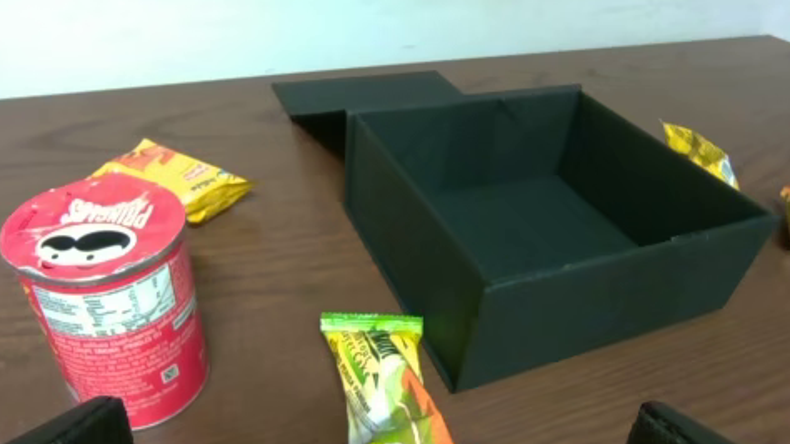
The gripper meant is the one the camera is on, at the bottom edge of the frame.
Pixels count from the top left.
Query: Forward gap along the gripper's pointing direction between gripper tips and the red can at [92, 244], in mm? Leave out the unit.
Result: 122
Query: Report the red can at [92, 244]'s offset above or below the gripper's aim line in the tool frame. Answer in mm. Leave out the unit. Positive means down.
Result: 26
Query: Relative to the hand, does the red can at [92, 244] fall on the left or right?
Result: left
